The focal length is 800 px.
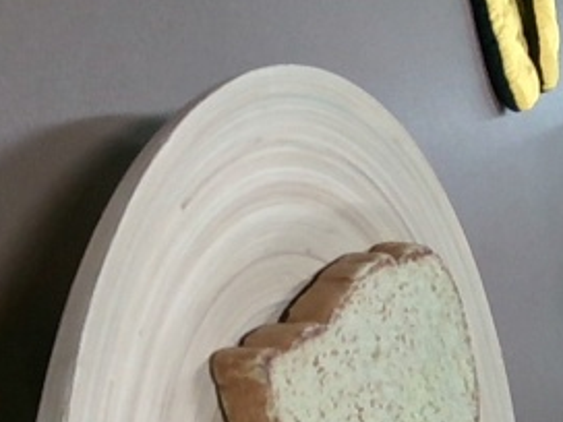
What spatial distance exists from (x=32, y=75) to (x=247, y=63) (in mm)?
121

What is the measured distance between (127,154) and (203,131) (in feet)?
0.153

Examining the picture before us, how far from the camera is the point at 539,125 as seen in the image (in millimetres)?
795

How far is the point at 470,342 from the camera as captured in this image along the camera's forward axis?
0.366 meters

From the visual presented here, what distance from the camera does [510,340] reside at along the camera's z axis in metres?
0.583

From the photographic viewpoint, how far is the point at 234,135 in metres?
0.226

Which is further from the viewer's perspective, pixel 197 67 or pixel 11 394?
pixel 197 67

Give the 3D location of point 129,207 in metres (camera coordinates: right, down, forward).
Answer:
(-0.033, -0.001, 0.172)

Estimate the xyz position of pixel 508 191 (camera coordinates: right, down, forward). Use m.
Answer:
(0.174, -0.014, 0.651)

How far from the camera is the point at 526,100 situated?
2.195ft

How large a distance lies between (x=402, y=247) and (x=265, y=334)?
0.090 metres

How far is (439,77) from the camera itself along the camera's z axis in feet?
1.779

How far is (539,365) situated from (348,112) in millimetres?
427

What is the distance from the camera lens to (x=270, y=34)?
34.3 centimetres

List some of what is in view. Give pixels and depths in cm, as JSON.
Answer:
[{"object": "plate", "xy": [205, 296], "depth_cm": 22.1}, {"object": "bread", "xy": [381, 408], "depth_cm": 27.8}]

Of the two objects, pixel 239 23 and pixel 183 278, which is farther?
pixel 239 23

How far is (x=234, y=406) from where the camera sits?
0.734 feet

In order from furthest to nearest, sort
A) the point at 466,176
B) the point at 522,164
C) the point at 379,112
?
the point at 522,164, the point at 466,176, the point at 379,112
